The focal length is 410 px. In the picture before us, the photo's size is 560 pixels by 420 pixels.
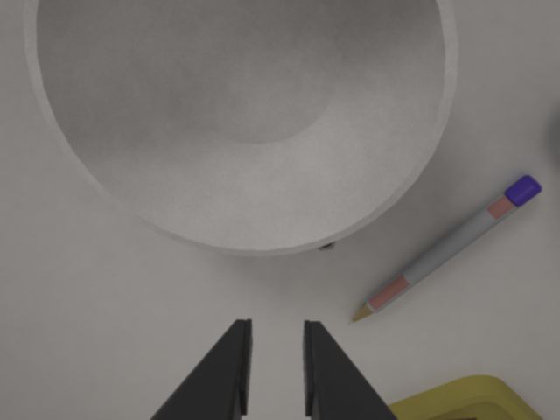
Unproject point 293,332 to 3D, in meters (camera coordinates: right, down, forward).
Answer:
(0.008, 0.069, 0.230)

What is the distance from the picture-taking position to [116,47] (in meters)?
0.13

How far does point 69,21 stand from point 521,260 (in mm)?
200

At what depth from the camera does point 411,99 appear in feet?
0.40

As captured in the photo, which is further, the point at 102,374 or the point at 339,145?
the point at 102,374

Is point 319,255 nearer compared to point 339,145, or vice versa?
point 339,145

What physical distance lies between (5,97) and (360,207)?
0.445 feet

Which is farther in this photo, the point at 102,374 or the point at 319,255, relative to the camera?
the point at 102,374

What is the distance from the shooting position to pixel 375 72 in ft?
0.42

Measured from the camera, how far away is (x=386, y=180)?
0.13 m

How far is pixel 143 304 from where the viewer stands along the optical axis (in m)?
0.22

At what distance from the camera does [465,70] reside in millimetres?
140

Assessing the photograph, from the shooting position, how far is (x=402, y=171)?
125mm

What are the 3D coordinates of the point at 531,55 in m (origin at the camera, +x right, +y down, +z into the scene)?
(0.083, -0.051, 0.136)

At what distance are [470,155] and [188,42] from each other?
0.365ft

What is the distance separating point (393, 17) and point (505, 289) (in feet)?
0.49

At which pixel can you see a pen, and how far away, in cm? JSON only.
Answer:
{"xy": [451, 245], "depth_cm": 17.7}

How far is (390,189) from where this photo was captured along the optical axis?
127 millimetres
